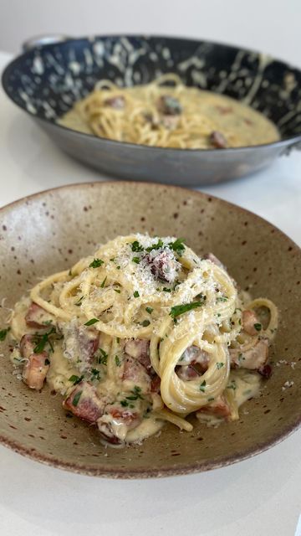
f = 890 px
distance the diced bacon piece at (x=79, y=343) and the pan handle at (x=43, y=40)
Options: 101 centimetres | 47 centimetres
47 centimetres
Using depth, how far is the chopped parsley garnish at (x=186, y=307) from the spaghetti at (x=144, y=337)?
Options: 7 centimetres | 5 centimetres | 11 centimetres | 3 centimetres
3 centimetres
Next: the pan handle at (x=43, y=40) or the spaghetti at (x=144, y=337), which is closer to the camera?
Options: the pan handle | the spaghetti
the spaghetti
